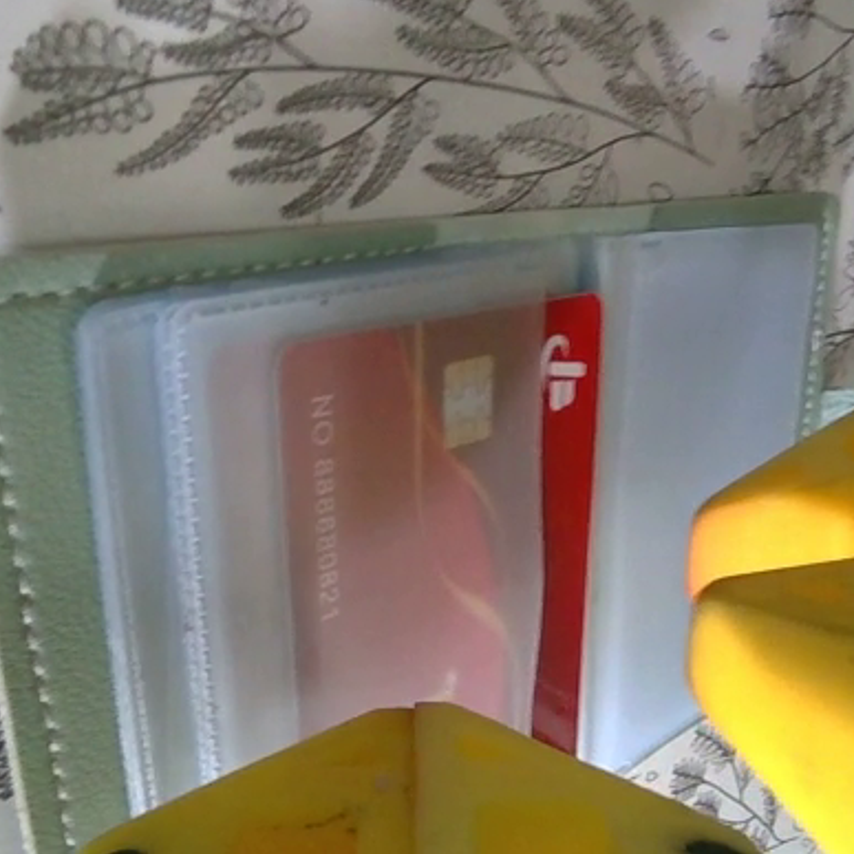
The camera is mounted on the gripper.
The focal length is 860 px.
<question>The arm must reach the reddish card @ (409, 422), starting from the red credit card @ (572, 318); which direction across the image is that, right or left?</question>
<answer>left</answer>
<question>Which way in the image should the reddish card @ (409, 422) be dragged so it ends up nearer the red credit card @ (572, 318), right or left?</question>
<answer>right</answer>
